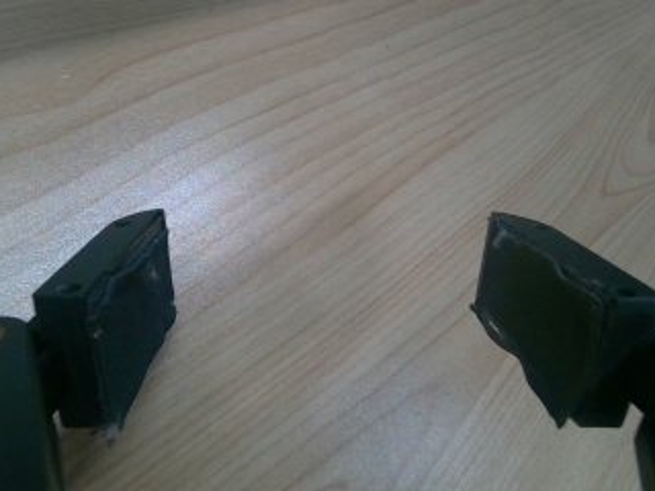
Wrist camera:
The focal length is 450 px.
Operator: In terms of depth, which comes first from the camera: the surface at 228,430 or the surface at 631,266?
A) the surface at 631,266
B) the surface at 228,430
Robot: B) the surface at 228,430
Operator: How far back from the lens is the surface at 383,434?
A) 0.17 meters
B) 0.12 meters
C) 0.09 meters
D) 0.24 meters
Robot: B) 0.12 meters
Operator: quick q: the surface at 527,328 farther from cam than the surface at 211,119?
A) Yes
B) No
Robot: B) No
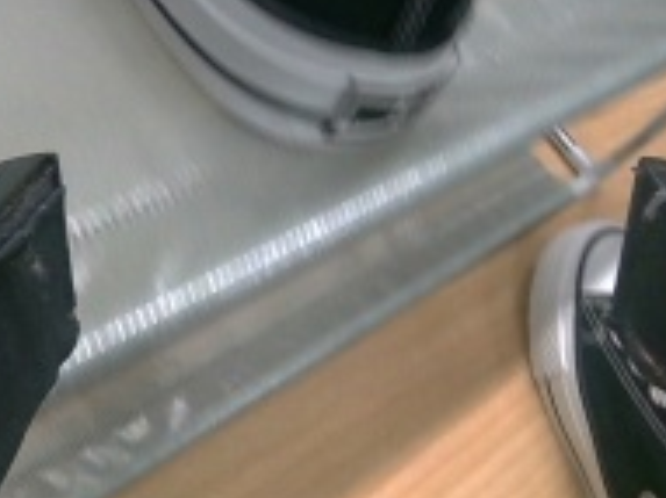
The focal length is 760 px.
Operator: In terms of depth, which comes first from the camera: the surface at 545,154 or the surface at 500,478?
A) the surface at 545,154
B) the surface at 500,478
Robot: B) the surface at 500,478
Operator: How far back from the lens is the surface at 210,419?
A) 0.33 meters
B) 0.67 meters
Robot: A) 0.33 meters
Operator: quick q: the surface at 158,402 farther from cam than the surface at 584,266?
A) No
B) Yes
Robot: A) No
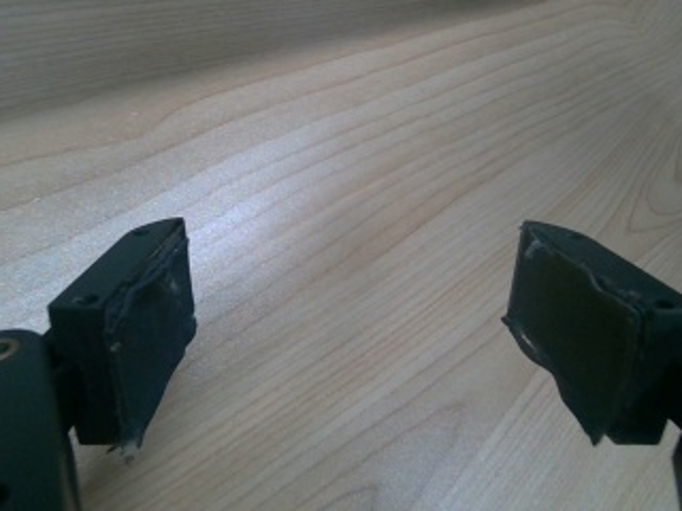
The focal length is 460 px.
Operator: In terms of depth, which comes first from the camera: the surface at 269,41 or the surface at 378,469?
A) the surface at 269,41
B) the surface at 378,469
Robot: B) the surface at 378,469
Operator: How far back from the lens is the surface at 209,405?
A) 0.06 meters
B) 0.12 meters
C) 0.03 meters
D) 0.23 meters
Robot: B) 0.12 meters
Operator: quick q: the surface at 239,124 farther from cam than the surface at 408,156?
A) No
B) Yes
Robot: A) No
